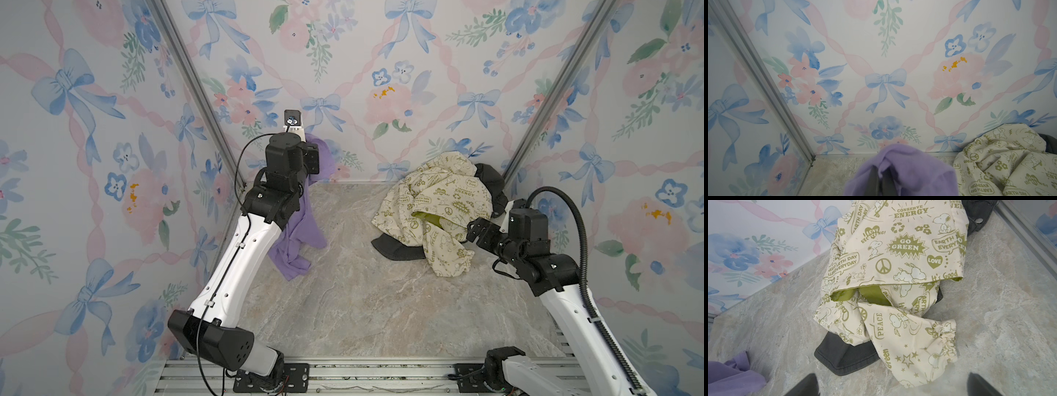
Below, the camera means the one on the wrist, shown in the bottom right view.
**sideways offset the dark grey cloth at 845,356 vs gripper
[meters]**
Left 0.114m

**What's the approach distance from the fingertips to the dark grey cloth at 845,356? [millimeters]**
About 222mm

